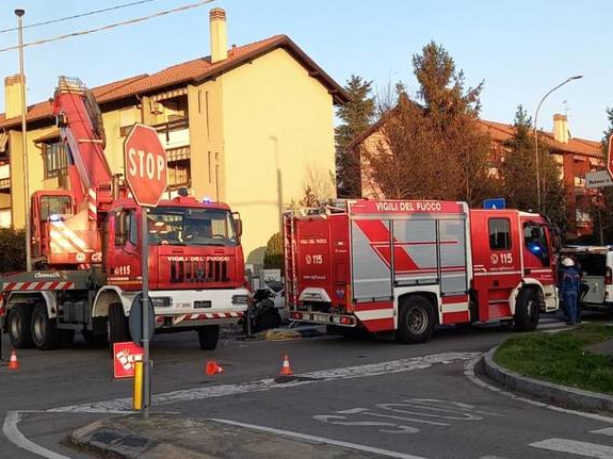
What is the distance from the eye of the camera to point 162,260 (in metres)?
13.8

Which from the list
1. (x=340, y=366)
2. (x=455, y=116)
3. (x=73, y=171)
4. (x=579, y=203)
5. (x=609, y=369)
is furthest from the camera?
(x=579, y=203)

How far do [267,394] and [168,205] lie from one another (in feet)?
17.7

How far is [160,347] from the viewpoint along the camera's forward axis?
656 inches

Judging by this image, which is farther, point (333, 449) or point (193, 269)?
point (193, 269)

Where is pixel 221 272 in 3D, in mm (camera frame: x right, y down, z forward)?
(-1630, 815, 14565)

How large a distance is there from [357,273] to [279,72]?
83.6 feet

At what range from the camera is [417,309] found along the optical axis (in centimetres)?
1567

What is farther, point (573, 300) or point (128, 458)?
point (573, 300)

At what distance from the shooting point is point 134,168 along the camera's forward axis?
752 cm

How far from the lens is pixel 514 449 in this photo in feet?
21.9

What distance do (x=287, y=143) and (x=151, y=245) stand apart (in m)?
25.3

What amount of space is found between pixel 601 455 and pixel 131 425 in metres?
4.29

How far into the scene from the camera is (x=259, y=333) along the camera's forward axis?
1835 centimetres

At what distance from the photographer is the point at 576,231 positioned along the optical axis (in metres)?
47.5

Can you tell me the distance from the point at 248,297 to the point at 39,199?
614cm

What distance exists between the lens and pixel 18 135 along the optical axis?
4649 cm

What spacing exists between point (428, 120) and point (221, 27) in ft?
37.5

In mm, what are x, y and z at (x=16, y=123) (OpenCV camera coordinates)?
(-17156, -6308, 45172)

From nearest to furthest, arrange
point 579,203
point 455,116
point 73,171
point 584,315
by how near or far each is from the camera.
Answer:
point 73,171, point 584,315, point 455,116, point 579,203

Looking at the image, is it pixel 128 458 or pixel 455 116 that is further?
pixel 455 116

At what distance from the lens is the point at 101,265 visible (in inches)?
612

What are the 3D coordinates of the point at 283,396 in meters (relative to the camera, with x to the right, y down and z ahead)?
(-0.30, 2.13, 9.70)
